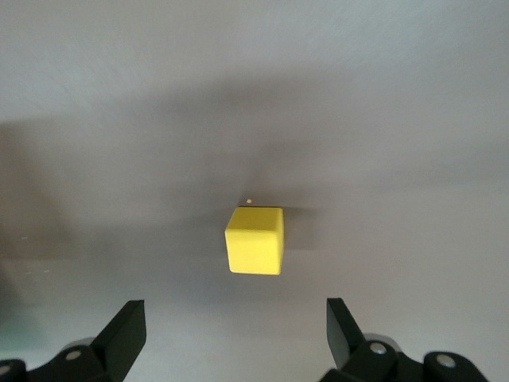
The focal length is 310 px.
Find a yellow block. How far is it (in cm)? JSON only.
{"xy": [254, 241], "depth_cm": 28.1}
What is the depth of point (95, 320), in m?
0.449
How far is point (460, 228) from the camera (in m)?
0.296
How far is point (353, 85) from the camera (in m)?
0.260
